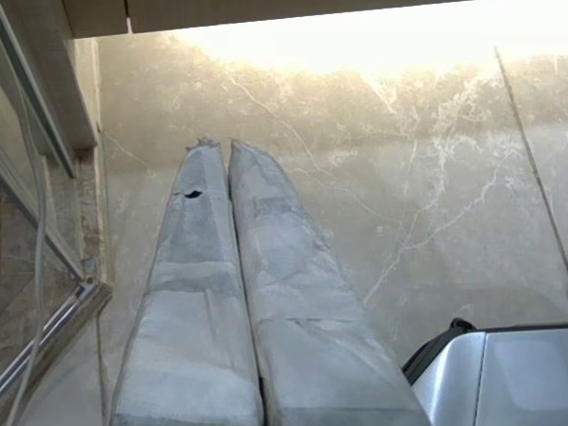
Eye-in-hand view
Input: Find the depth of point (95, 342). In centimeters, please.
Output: 68.9 centimeters.
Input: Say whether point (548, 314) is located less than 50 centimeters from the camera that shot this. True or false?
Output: False.
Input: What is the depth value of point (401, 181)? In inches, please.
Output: 32.5 inches.
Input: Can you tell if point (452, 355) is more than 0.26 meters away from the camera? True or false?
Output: True.
